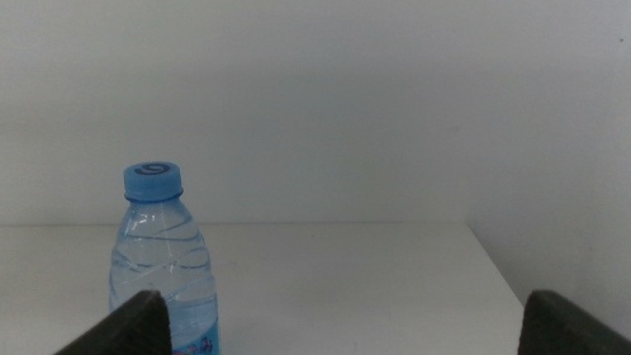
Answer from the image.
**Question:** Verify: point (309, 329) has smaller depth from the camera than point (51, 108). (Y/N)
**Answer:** Y.

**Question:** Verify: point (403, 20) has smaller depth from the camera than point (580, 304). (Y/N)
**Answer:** Y.

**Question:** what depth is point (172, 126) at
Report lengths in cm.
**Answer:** 60.3 cm.

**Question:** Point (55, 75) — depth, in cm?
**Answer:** 57.7 cm.

